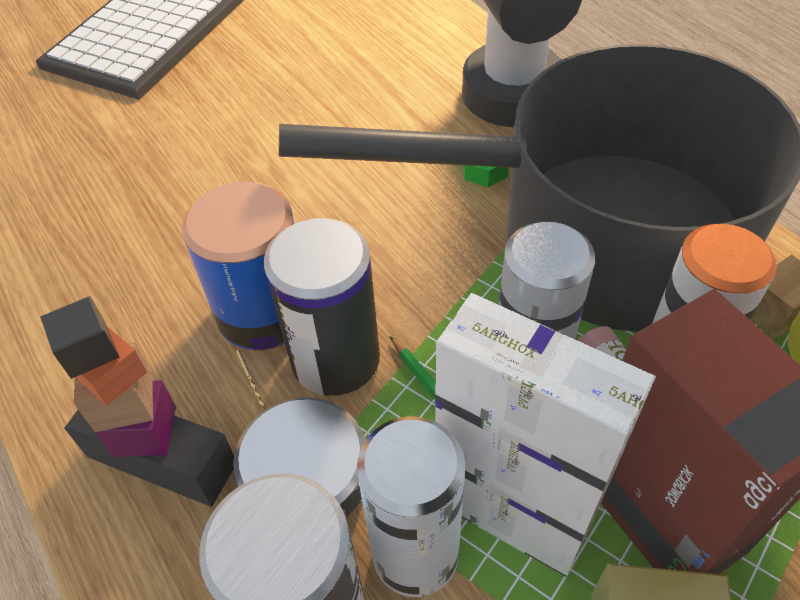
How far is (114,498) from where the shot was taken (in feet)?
1.666

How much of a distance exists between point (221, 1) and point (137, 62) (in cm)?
13.3

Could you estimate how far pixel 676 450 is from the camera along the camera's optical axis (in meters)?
0.384

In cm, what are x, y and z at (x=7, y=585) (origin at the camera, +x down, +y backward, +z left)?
(47.7, -127.7, 65.6)

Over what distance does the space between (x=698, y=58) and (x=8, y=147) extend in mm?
622

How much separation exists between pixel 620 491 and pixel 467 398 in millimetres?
149

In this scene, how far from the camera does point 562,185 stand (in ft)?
2.187

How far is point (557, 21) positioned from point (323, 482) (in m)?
0.429

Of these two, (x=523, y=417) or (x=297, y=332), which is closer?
(x=523, y=417)

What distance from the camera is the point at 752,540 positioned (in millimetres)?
426

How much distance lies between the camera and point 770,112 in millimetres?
567

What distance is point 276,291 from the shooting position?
46.6 centimetres

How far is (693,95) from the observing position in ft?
2.026

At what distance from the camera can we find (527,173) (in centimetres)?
53.3

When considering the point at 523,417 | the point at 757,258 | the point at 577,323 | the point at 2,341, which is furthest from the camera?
the point at 2,341

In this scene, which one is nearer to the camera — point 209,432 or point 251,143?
point 209,432

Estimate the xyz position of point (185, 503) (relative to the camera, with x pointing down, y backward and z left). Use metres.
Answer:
(0.134, -0.504, 0.141)
